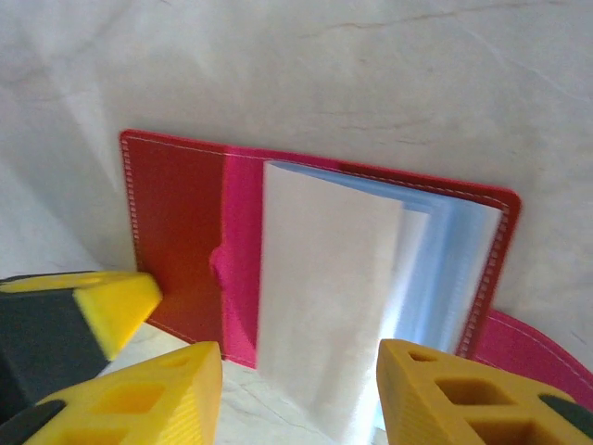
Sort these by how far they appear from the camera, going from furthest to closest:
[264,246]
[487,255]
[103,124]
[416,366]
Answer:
[103,124], [264,246], [487,255], [416,366]

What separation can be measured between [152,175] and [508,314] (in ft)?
0.501

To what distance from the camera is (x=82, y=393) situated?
67 millimetres

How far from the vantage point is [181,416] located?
2.54 inches

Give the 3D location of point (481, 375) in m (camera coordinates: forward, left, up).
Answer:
(0.070, -0.037, -0.029)

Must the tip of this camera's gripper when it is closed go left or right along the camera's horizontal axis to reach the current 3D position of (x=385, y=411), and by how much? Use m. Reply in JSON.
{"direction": "right", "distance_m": 0.021}

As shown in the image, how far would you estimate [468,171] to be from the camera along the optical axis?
0.372ft

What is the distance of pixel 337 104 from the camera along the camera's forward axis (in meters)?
0.124

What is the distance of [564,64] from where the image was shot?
0.316 ft

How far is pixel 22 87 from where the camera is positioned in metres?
0.188

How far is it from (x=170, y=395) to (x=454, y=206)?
94 millimetres

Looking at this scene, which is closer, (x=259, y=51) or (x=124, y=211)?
(x=259, y=51)

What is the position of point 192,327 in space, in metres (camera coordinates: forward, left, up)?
(0.185, 0.051, -0.053)

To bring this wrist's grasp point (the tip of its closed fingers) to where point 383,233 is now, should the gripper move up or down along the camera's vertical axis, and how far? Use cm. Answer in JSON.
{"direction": "up", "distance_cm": 3.2}

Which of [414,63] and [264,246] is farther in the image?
[264,246]

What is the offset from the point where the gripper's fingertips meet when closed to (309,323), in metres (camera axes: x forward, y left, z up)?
(0.041, -0.005, -0.001)

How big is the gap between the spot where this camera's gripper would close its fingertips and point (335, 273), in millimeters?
39

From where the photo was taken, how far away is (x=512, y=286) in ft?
0.387

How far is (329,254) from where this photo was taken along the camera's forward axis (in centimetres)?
12.7

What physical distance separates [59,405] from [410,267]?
0.098 meters

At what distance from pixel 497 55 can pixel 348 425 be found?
5.06 inches

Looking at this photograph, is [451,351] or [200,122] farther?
[200,122]

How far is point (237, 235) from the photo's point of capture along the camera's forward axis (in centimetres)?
15.4

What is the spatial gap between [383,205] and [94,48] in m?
0.145

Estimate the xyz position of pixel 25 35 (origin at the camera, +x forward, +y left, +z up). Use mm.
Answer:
(176, 130, 92)

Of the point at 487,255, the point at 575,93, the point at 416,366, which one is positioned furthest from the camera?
the point at 487,255

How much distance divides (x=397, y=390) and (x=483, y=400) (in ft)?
0.053
